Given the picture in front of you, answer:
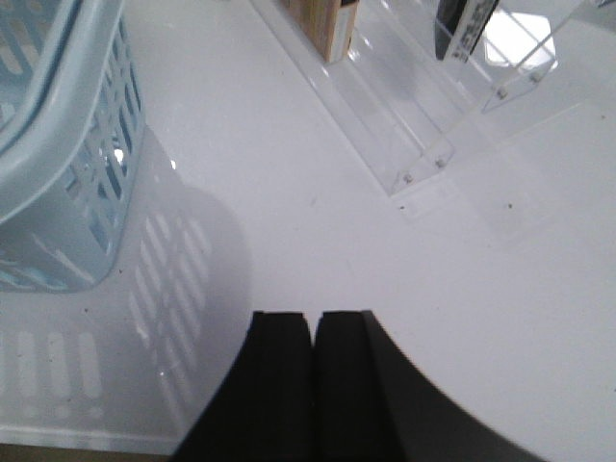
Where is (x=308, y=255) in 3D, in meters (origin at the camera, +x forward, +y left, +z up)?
(0.355, -0.003, -0.027)

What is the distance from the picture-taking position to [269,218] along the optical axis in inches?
14.36

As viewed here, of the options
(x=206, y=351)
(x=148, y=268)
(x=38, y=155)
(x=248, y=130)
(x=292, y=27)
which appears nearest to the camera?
(x=38, y=155)

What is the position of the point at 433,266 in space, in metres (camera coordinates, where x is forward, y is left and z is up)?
(0.359, -0.097, -0.035)

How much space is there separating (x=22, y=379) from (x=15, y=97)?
221 millimetres

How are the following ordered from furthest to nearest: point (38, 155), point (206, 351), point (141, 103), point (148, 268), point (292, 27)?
point (292, 27)
point (141, 103)
point (148, 268)
point (206, 351)
point (38, 155)

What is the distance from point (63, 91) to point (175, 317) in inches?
7.55

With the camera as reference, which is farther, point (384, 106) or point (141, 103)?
point (384, 106)

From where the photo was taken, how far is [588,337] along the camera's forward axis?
13.52 inches

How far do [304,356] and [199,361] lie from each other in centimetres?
24.1

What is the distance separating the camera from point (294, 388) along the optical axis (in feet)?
0.283

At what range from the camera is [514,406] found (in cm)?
31.9

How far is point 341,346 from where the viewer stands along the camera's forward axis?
0.332 ft

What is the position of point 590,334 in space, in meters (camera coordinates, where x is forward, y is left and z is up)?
(0.344, -0.206, -0.082)

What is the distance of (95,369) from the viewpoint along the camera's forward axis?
12.26 inches

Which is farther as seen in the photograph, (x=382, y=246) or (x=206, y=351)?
(x=382, y=246)

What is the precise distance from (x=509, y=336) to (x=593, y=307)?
2.82 inches

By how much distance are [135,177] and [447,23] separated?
0.832ft

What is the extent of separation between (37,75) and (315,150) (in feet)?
0.794

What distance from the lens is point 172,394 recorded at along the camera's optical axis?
0.309 meters

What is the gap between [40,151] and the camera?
6.53 inches

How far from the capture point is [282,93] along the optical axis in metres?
0.418
